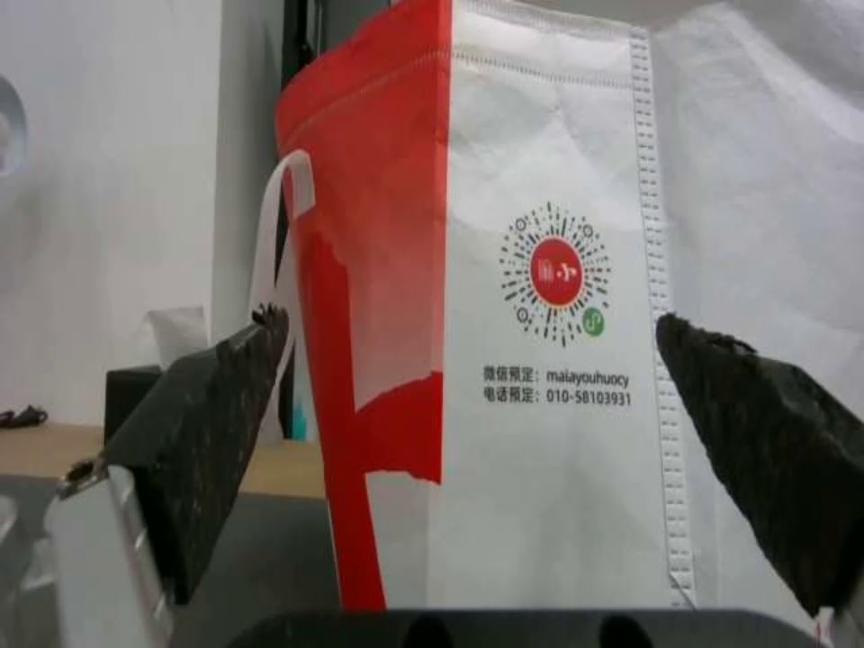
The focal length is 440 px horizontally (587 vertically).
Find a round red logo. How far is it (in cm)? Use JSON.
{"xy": [556, 264], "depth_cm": 18.4}
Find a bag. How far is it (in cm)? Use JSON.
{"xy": [472, 284], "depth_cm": 18.2}
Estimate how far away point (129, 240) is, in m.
0.853
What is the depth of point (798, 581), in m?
0.078
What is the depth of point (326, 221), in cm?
22.6
